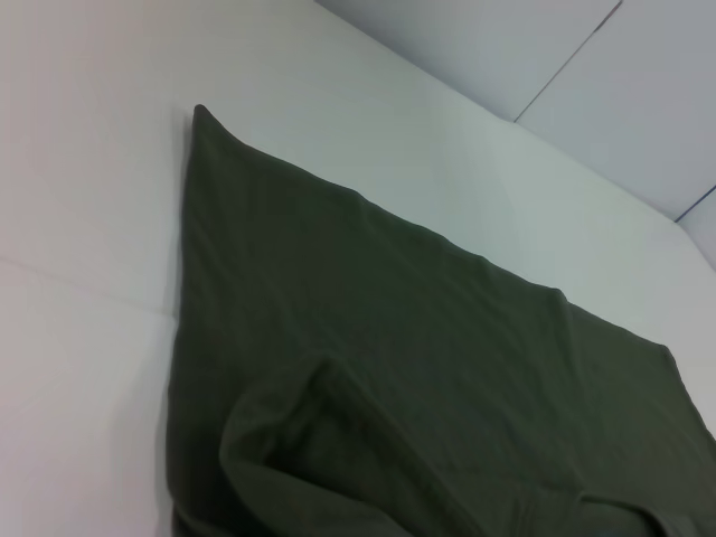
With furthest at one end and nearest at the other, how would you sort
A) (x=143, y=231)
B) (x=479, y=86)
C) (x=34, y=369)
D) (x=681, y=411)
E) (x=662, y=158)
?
(x=662, y=158) > (x=479, y=86) > (x=681, y=411) > (x=143, y=231) > (x=34, y=369)

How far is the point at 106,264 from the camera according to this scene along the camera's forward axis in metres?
0.330

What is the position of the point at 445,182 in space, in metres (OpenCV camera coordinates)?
(0.092, -0.088, 0.660)

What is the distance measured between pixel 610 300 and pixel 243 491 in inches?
20.83

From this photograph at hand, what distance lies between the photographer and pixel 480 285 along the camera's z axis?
0.546 m

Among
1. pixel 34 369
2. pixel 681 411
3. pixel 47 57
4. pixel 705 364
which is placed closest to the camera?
pixel 34 369

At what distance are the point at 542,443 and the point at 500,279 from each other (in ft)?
0.556

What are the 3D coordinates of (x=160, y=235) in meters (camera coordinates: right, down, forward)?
(-0.102, -0.020, 0.367)

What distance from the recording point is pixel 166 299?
1.107 ft

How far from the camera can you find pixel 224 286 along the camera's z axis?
0.366 m

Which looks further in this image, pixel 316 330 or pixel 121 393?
pixel 316 330

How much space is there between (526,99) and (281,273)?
0.644 meters

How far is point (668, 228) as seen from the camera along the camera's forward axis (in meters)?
1.074

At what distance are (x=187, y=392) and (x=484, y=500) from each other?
17.5 cm

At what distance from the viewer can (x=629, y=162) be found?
3.414ft

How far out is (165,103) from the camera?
460mm

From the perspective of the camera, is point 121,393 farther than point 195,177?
No

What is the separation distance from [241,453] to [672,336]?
596mm

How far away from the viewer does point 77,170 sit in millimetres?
364

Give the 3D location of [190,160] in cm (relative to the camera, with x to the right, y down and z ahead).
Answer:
(-10.0, -7.1, 42.9)

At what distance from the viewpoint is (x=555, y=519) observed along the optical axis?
397mm

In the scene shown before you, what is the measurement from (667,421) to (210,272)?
42.4 cm

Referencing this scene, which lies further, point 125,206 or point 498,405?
point 498,405
